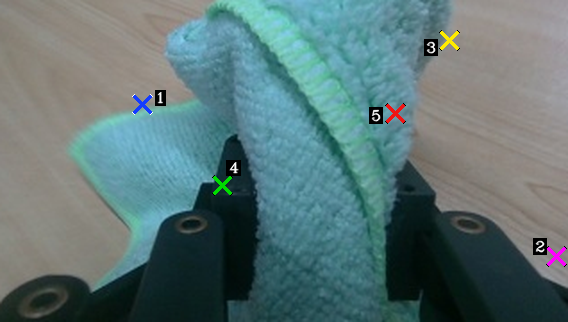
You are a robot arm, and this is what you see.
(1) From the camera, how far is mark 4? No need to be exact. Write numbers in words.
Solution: eight centimetres
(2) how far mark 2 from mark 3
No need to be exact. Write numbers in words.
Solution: nine centimetres
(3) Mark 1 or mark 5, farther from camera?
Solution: mark 1
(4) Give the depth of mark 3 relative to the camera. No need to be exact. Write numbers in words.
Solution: sixteen centimetres
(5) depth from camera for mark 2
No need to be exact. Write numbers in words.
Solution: eleven centimetres
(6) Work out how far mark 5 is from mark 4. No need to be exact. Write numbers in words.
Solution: four centimetres
